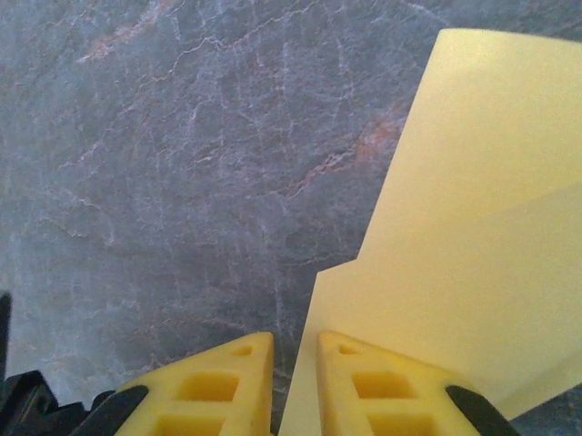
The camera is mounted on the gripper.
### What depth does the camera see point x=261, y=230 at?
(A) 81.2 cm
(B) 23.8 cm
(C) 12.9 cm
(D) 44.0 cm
C

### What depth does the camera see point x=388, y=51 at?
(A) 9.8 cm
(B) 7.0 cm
A

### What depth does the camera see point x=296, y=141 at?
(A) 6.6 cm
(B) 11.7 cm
B

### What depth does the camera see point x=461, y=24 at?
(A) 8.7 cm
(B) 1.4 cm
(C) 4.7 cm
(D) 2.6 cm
A

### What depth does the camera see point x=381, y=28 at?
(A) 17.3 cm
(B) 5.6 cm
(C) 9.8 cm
C

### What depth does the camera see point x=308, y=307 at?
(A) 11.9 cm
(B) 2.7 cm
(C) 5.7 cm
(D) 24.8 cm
A

